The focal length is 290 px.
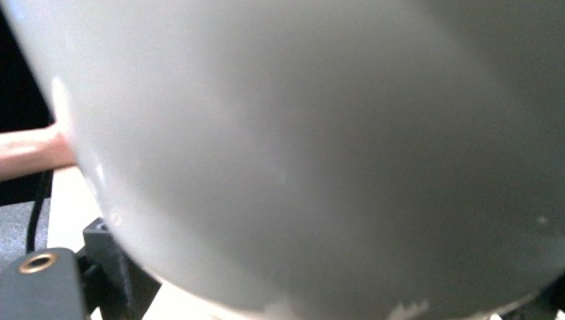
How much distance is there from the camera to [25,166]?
1.143ft

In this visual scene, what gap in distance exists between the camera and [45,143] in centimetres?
35.2

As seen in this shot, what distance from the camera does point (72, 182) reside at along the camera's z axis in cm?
35.1

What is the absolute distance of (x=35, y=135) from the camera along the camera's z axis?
0.351m

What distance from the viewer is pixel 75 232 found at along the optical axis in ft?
0.903

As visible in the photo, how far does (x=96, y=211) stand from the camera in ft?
0.990

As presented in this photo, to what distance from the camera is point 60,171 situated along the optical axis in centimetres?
37.4

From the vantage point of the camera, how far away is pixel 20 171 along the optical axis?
0.348 meters

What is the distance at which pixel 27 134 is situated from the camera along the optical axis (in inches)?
13.73
